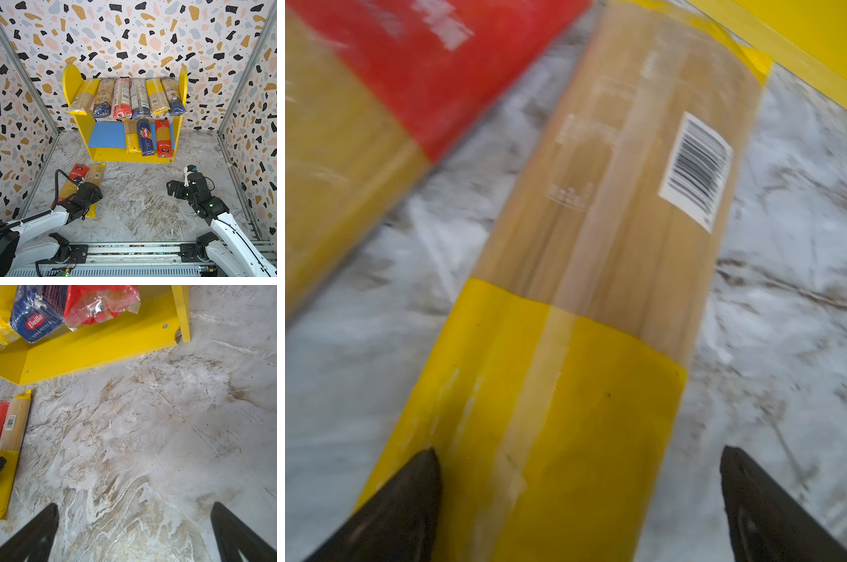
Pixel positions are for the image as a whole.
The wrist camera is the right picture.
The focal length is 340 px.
The yellow-ended pack located at (620, 221), left or right of the fingertips, and how much? Tell me briefly.
=> About 1.4 cm to the right, I think.
how far do I still have to push forward to be even with the yellow-ended pack located at (620, 221)
Answer in a sentence.
=> It's 4.8 cm.
In the robot's wrist image, does the tool tip move up or down to aim at the yellow-ended pack located at (620, 221)? Answer in a sentence.
=> Go up to aim at the yellow-ended pack located at (620, 221).
